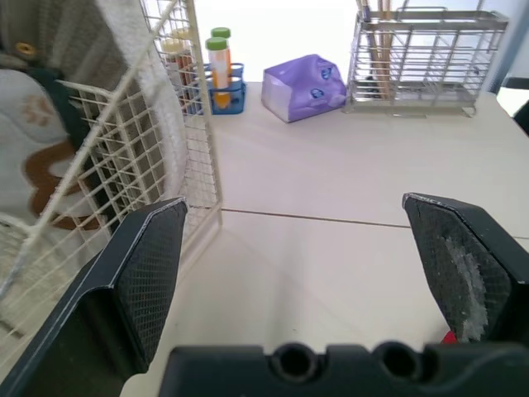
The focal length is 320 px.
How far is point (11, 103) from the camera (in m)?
0.171
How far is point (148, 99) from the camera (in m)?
0.200
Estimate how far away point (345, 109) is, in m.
0.559
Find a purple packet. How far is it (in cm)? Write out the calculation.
Location: (302, 83)
Endpoints: (261, 100), (340, 76)
Size in pixels = sqrt((340 - 261)^2 + (100 - 76)^2) = 83 px
Actual size ≈ 14.1 cm
Distance from the camera = focal length * actual size / size in pixels = 320 * 14.1 / 83 = 54.4 cm
